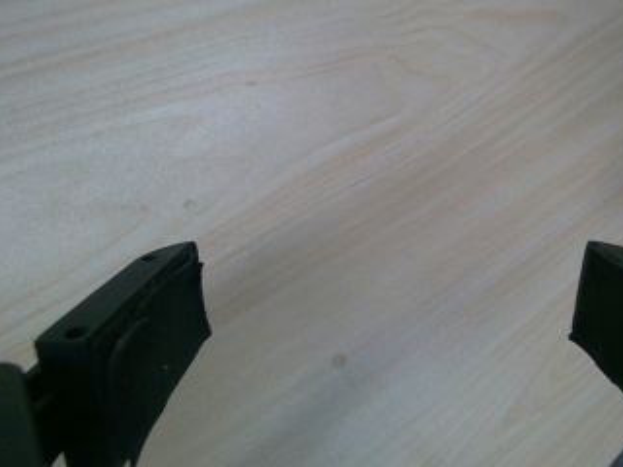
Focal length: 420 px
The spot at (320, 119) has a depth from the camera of 170mm.
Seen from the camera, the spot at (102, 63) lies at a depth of 143mm.
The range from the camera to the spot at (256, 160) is 161mm.
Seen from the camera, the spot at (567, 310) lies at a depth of 218mm.
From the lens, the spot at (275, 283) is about 163mm away.
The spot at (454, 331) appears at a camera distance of 191mm.
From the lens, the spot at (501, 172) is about 203mm away.
